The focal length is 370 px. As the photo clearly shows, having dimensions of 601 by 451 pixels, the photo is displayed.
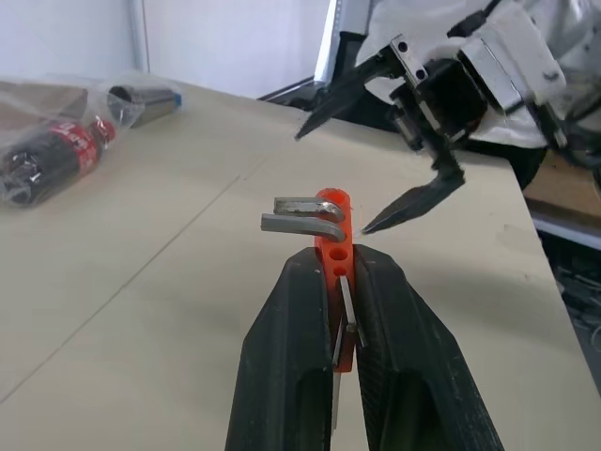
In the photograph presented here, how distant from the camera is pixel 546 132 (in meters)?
0.209

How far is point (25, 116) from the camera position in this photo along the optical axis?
1.377 ft

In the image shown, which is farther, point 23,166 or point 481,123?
point 23,166

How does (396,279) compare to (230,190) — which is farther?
(230,190)

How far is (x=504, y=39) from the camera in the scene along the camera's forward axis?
0.180 metres

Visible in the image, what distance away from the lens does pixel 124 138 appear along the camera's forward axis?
0.534m

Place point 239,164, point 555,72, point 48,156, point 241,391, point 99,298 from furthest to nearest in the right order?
point 239,164
point 48,156
point 99,298
point 555,72
point 241,391

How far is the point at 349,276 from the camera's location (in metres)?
0.083

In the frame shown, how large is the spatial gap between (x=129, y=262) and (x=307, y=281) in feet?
0.986

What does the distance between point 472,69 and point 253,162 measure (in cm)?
37.4

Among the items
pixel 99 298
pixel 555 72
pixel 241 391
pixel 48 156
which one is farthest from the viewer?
pixel 48 156

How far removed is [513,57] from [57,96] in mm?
495

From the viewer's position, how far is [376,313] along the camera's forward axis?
0.224 feet

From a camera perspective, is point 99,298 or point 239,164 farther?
point 239,164

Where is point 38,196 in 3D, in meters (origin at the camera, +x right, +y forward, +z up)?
(-0.270, 0.383, 0.035)

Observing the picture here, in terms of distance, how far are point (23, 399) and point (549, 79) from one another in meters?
0.345

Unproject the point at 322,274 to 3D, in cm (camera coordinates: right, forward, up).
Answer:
(0.5, 7.9, -0.9)

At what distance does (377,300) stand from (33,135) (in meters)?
0.448

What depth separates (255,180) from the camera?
1.598ft

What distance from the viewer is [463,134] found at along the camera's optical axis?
0.214 meters

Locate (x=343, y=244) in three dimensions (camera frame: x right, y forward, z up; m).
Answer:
(0.010, 0.088, -0.003)

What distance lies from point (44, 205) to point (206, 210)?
165mm

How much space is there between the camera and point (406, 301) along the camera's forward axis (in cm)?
7.1
